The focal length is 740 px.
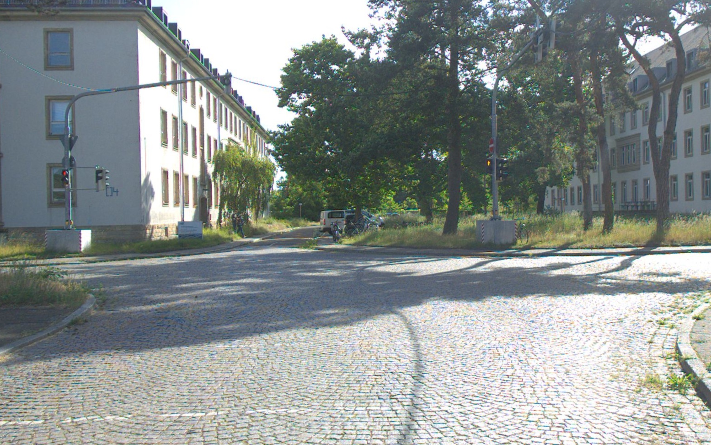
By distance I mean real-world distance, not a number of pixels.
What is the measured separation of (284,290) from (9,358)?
676 cm

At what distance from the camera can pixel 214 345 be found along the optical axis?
28.8 feet

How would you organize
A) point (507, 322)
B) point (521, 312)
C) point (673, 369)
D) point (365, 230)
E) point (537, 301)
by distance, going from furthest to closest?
point (365, 230)
point (537, 301)
point (521, 312)
point (507, 322)
point (673, 369)

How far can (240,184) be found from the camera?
6008 cm

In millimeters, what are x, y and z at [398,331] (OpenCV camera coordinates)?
(544, 1334, 9471)

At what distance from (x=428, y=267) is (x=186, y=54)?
114 ft

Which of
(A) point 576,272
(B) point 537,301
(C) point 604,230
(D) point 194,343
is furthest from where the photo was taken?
(C) point 604,230

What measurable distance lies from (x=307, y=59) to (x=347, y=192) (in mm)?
9010

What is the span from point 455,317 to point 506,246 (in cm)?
1866

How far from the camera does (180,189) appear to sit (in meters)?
49.7

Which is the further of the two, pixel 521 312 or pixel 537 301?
pixel 537 301

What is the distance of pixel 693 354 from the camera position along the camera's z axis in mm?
7318

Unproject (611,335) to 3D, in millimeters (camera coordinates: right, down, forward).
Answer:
(3190, 1346, 9067)

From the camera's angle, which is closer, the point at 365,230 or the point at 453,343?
the point at 453,343

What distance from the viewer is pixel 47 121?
40415 millimetres

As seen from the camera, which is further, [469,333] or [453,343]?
[469,333]

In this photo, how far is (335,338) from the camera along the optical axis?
353 inches

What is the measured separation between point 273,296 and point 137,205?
28.8m

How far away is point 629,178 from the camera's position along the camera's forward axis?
2926 inches

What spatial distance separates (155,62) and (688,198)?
145 feet

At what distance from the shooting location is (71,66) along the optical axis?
152ft

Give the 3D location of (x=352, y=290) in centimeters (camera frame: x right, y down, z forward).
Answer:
(-5, 128, 1477)

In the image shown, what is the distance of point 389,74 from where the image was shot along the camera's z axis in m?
33.1
